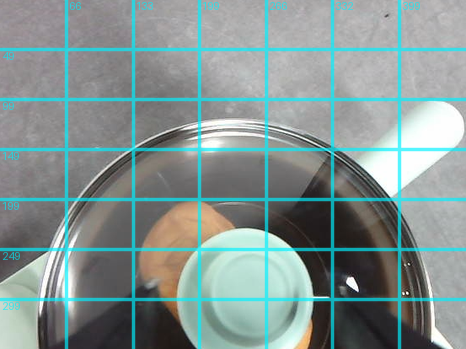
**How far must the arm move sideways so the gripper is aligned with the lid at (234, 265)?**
left by 0.004 m

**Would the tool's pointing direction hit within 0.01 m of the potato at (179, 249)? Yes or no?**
no

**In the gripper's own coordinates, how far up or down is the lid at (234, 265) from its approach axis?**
up by 0.010 m

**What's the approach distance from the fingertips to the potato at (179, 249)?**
around 0.043 m

